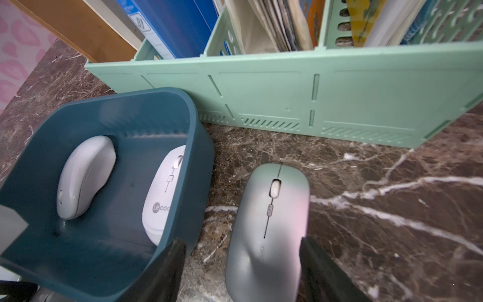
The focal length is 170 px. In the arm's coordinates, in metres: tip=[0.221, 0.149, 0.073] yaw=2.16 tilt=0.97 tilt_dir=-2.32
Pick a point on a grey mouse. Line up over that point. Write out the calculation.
Grey mouse: pixel (269, 222)
Where the gripper would land: (256, 247)
Error right in the picture ≈ 0.011 m
Error up in the picture ≈ 0.017 m
Picture right, in the arm's axes = (cos(yaw), sin(yaw)) = (cos(2.16), sin(2.16)) = (-0.556, 0.831)
Picture up, in the arm's axes = (-sin(yaw), cos(yaw)) = (-0.831, -0.556)
Move = error right * picture right + error up * picture up = 0.011 * (-0.556, 0.831) + 0.017 * (-0.831, -0.556) = (-0.020, 0.000) m
Target = tip + move = (0.221, 0.149) + (-0.020, 0.000) = (0.201, 0.149) m
Distance to move = sqrt((-0.020)^2 + 0.000^2) = 0.02000 m
Lined up before the move (within 0.02 m)? 0.02000 >= 0.02, so no
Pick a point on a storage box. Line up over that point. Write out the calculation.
Storage box: pixel (78, 256)
Where the gripper would land: (256, 247)
Error right in the picture ≈ -0.187 m
Error up in the picture ≈ -0.010 m
Picture right, in the arm's axes = (cos(yaw), sin(yaw)) = (cos(2.16), sin(2.16)) = (-0.556, 0.831)
Picture up, in the arm's axes = (-sin(yaw), cos(yaw)) = (-0.831, -0.556)
Move = error right * picture right + error up * picture up = -0.187 * (-0.556, 0.831) + (-0.010) * (-0.831, -0.556) = (0.112, -0.150) m
Target = tip + move = (0.221, 0.149) + (0.112, -0.150) = (0.333, -0.001) m
Distance to move = sqrt(0.112^2 + (-0.150)^2) = 0.187 m
Lined up before the move (within 0.02 m)? 0.187 >= 0.02, so no
